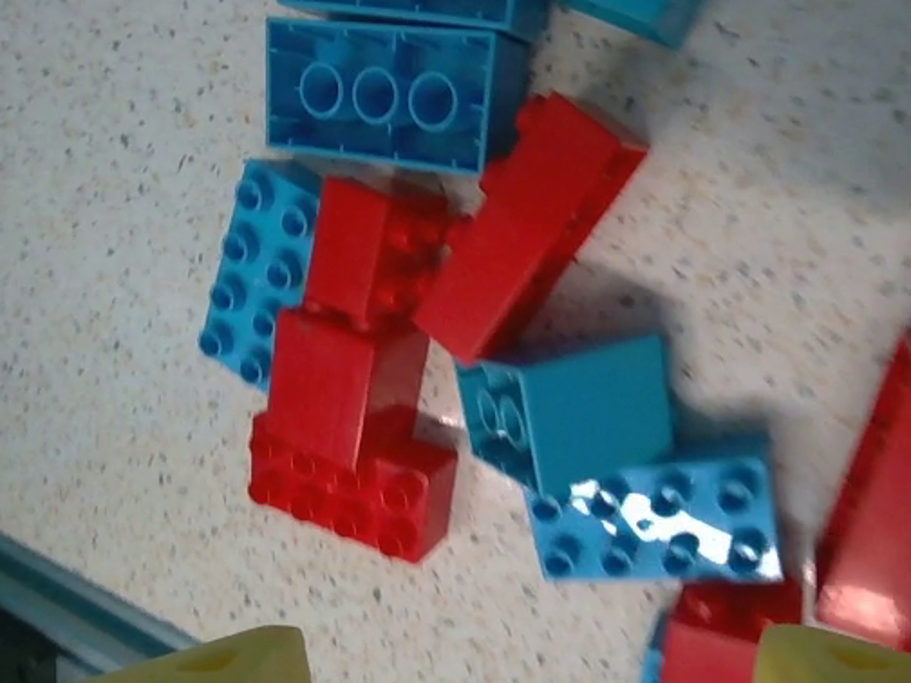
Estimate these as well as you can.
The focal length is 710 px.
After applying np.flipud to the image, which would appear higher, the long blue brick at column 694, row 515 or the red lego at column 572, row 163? the long blue brick
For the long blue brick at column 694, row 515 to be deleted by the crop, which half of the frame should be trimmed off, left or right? right
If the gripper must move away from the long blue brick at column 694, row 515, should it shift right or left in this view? left
